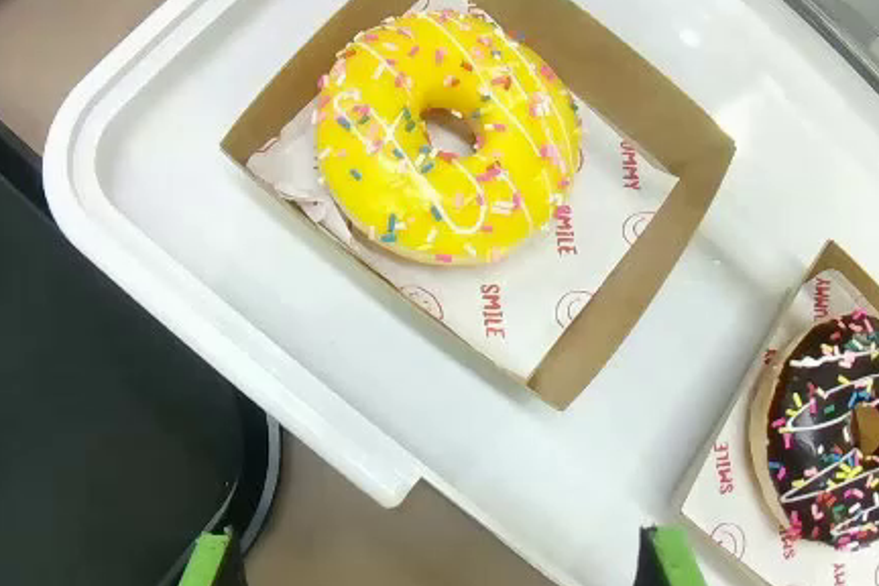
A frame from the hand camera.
If the photo were rotated 180 degrees, which side would the tray at pixel <147, 196> end up on, left or right?
right
If you read the photo like a line of Hebrew text, does the tray at pixel <147, 196> come before or after the middle?
after
